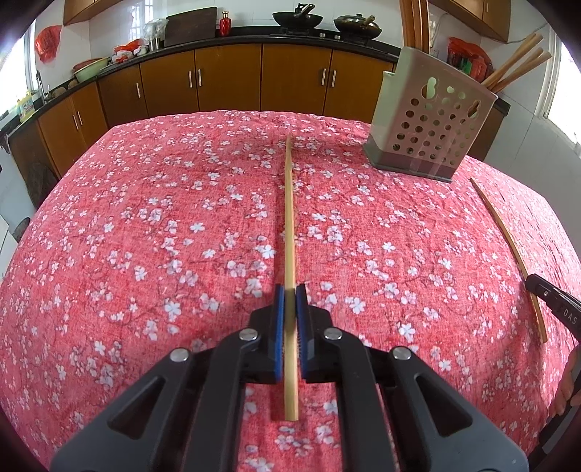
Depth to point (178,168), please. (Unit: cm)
Roughly 20.8 centimeters.
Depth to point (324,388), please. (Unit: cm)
Roughly 9.9 centimeters.
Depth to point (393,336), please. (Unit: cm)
Roughly 11.9 centimeters.
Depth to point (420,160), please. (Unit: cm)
Roughly 22.2 centimeters.
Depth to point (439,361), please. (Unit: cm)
Roughly 10.6 centimeters.
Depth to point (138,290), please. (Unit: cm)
Roughly 12.3 centimeters.
